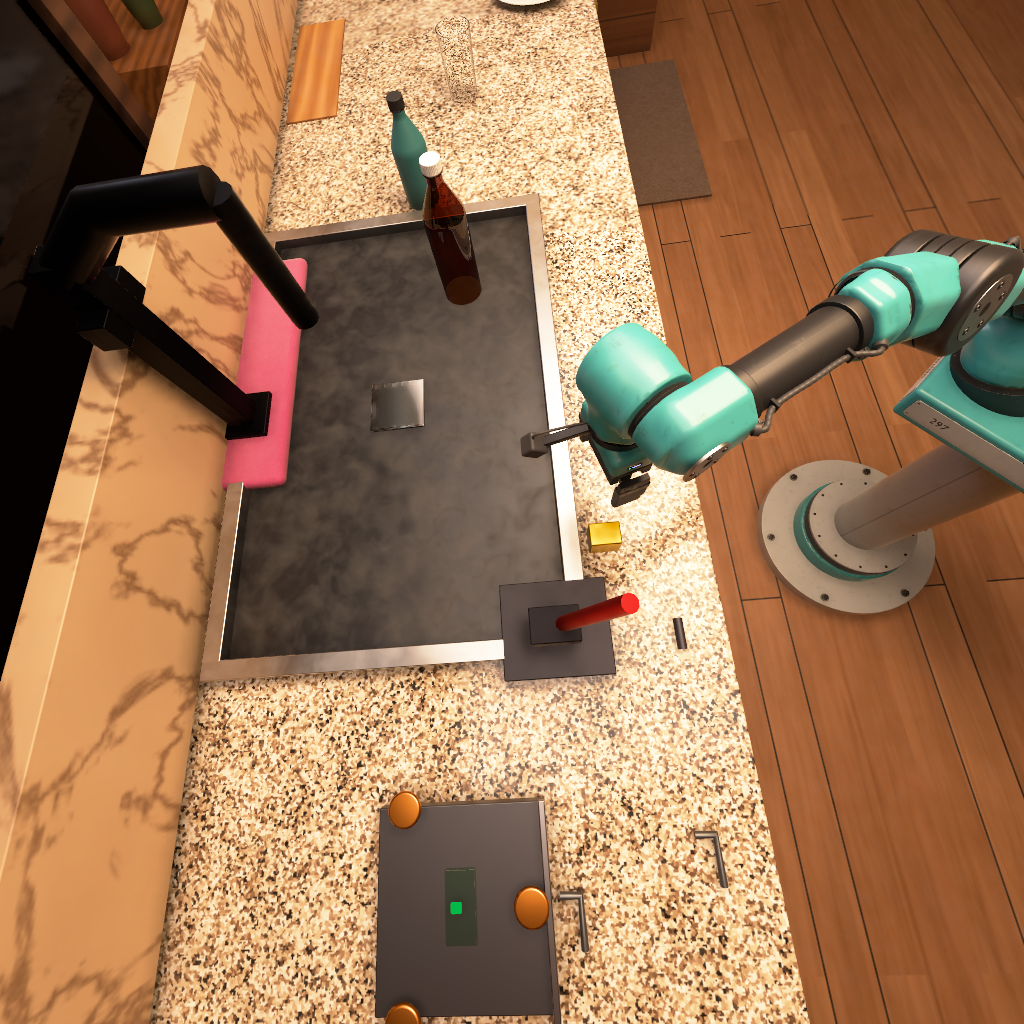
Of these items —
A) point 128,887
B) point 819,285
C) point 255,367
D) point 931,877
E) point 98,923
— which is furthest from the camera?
point 819,285

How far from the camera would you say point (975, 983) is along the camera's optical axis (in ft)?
4.02

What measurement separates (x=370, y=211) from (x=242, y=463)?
2.099ft

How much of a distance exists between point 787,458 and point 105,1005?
2.06 m

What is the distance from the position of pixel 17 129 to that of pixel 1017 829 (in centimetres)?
265.6

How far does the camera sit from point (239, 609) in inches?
30.26

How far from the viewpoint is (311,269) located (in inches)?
39.26

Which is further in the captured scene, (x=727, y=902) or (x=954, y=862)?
(x=954, y=862)

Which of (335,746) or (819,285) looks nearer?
(335,746)

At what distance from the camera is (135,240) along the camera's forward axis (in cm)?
73.4

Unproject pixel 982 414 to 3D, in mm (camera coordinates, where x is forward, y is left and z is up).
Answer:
(869, -872, 181)

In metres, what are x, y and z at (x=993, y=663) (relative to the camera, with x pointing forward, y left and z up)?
(1.456, -1.495, -0.470)

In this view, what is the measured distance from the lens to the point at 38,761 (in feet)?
1.64

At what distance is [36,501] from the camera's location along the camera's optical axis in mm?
652

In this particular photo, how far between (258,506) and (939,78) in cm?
357.7

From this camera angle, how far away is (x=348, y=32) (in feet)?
4.17

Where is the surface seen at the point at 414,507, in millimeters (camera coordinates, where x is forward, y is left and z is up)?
(795, 165, 8)

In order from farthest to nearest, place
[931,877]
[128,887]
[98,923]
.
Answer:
[931,877] > [128,887] > [98,923]

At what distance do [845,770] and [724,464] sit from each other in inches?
40.74

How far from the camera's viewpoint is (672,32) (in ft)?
8.48

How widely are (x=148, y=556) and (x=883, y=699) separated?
1917 mm

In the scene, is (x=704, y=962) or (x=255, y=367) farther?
(x=255, y=367)

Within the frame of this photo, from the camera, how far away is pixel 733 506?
1.70 metres
